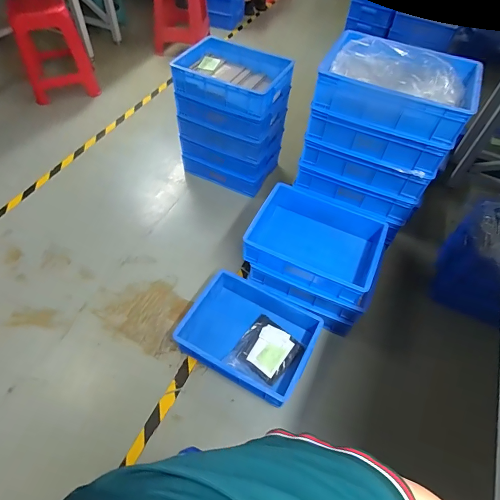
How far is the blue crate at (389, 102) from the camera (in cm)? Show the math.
Opposite edges: (318, 68), (477, 107)
Real size ~ 46.7 cm
Apparent size = sqrt((477 - 318)**2 + (107 - 68)**2) = 164 px
Focal length ~ 340 px
Depth = focal length * real size / apparent size = 340 * 46.7 / 164 = 96.8 cm
